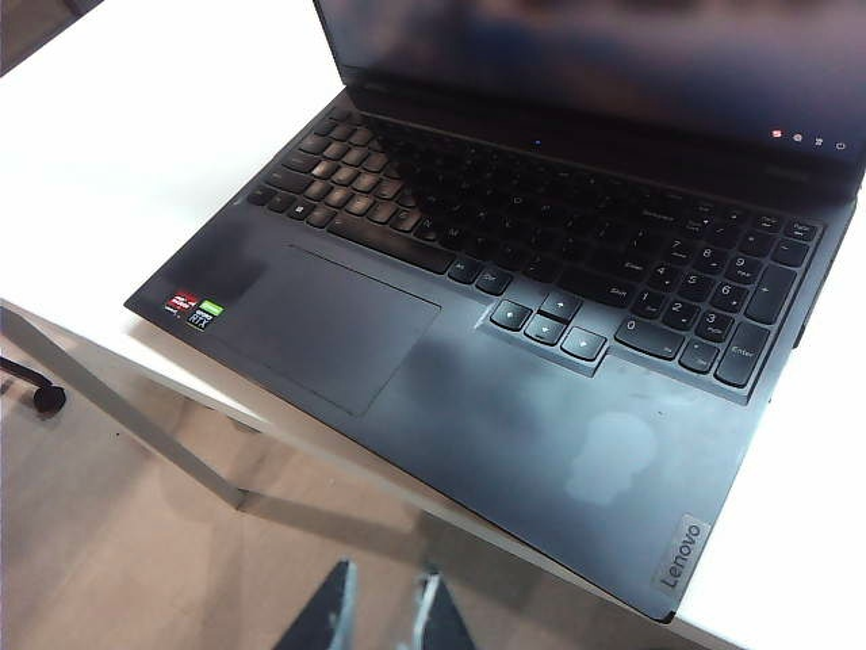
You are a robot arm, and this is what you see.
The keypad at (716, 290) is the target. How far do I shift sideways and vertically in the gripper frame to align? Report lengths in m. right 0.140; down 0.063
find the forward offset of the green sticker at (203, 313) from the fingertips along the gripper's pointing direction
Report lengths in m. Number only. 0.258
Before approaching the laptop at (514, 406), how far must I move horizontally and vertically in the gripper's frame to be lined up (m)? right 0.041; down 0.104
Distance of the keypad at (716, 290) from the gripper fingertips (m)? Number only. 0.258
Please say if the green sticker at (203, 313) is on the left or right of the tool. left
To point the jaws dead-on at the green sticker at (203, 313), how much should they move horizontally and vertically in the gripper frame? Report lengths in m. left 0.141; down 0.110
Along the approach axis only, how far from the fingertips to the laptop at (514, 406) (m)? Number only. 0.166
